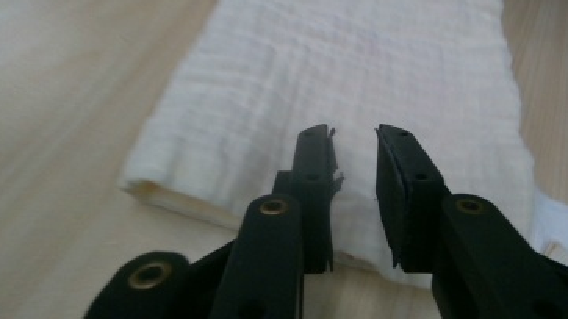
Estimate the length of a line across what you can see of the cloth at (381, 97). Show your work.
Actual size ≈ 15.5 cm
Endpoints: (197, 39), (521, 141)
Size in the image = √((521 - 197)² + (141 - 39)²) = 340 px
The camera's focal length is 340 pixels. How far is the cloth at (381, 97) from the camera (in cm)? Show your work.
Distance = focal length × actual size / size in the image = 340 × 15.5 / 340 = 15.5 cm
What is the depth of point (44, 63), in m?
0.143
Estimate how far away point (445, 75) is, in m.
0.170
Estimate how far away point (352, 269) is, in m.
0.120
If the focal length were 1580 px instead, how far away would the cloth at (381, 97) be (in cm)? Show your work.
Distance = focal length × actual size / size in the image = 1580 × 15.5 / 340 = 72.0 cm
